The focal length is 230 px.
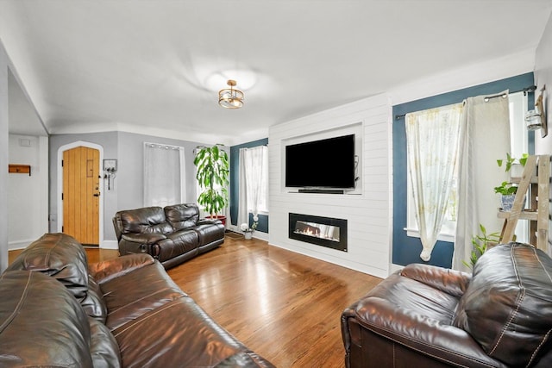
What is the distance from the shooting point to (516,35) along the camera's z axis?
6.65 ft

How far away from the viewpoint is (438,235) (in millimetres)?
2828

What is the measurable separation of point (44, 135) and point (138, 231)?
3176 mm

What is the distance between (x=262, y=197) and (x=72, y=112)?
386 centimetres

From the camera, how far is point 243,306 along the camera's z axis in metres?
2.41

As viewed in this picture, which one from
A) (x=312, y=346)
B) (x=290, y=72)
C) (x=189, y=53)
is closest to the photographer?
(x=312, y=346)

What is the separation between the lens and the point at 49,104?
11.8ft

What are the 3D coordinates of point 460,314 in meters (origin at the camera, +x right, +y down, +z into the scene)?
(0.93, 0.66, 1.16)

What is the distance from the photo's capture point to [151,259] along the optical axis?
222cm

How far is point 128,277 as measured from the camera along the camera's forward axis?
6.26ft

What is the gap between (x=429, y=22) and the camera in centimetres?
184

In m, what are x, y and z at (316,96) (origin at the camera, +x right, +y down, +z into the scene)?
(0.58, -1.26, 3.33)

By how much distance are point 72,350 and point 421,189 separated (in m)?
3.32

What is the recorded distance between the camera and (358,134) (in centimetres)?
352

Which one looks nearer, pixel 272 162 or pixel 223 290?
pixel 223 290

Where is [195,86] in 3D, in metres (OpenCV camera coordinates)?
(-1.03, -1.25, 2.94)

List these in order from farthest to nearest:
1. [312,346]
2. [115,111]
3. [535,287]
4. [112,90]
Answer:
[115,111] > [112,90] > [312,346] > [535,287]

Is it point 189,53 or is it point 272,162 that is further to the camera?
point 272,162

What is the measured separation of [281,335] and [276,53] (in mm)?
2570

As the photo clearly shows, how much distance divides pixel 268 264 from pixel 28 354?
3324 millimetres

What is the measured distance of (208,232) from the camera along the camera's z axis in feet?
14.0

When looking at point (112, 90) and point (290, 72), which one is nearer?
point (290, 72)

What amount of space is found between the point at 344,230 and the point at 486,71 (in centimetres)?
255
